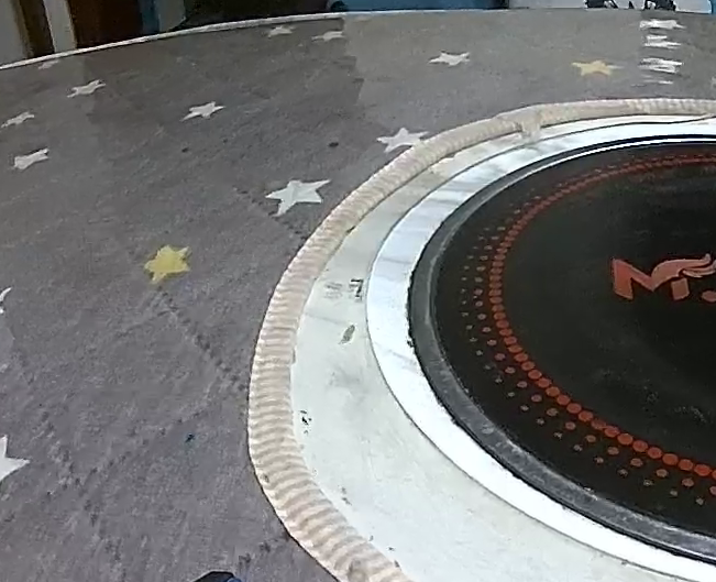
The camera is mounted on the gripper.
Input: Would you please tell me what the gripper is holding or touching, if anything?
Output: The gripper isn't visibly holding or touching anything in this view.
Input: Depth comparison between the round black cooktop at (684, 359) and the surface at (56, 176): which is farther?
Output: the surface at (56, 176)
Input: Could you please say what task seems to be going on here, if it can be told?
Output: Unclear; possibly a tabletop cooking task
Input: Please give distance of the surface at (574, 516) from the round black cooktop at (684, 359).
Output: approx. 6.5 cm
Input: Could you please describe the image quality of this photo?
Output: The image is somewhat soft and grainy, but the main shapes and patterns are still clear.
Input: Now determine: the surface at (574, 516) or the surface at (147, 425), which is farther from the camera?
Output: the surface at (147, 425)
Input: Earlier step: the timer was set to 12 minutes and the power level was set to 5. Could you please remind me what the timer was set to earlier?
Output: 12 minutes
